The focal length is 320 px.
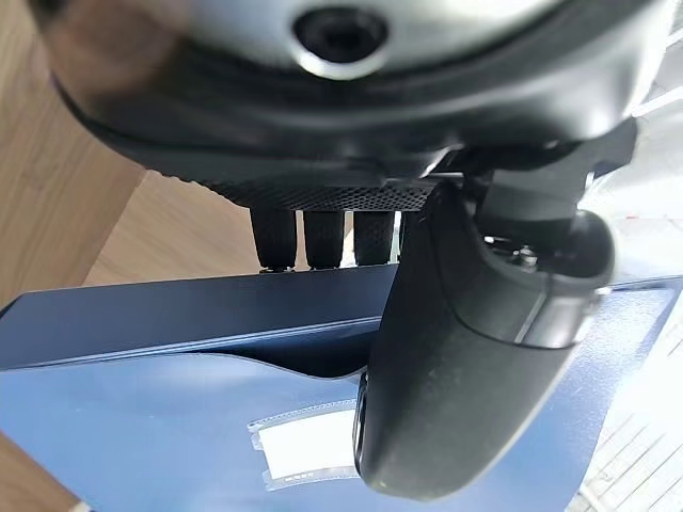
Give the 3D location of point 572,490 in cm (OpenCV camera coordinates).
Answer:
(11.9, 12.1, 18.1)

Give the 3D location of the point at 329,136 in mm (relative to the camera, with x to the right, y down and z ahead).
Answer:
(-5, -22, 54)

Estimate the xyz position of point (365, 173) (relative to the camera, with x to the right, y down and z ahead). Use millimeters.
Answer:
(2, -19, 66)

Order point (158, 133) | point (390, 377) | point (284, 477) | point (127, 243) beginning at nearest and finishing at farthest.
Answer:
1. point (158, 133)
2. point (390, 377)
3. point (284, 477)
4. point (127, 243)

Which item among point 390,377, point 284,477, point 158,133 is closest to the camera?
point 158,133

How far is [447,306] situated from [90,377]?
119mm

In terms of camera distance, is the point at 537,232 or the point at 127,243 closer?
the point at 537,232

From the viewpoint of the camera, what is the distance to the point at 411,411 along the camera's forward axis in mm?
75

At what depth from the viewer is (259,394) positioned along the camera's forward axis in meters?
0.120

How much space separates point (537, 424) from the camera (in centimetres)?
14.5

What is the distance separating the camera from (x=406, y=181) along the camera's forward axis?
0.086 meters

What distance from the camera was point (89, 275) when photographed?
0.580 metres

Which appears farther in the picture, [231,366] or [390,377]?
[231,366]

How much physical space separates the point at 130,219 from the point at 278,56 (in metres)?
0.631

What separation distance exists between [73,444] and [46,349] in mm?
49

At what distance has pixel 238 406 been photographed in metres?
0.125

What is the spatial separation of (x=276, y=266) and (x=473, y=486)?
15.8 centimetres

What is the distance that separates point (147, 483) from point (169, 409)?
54 millimetres

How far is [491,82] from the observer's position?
4.7cm

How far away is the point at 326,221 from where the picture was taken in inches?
4.71

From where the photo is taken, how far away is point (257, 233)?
0.123m

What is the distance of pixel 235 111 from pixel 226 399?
4.13 inches
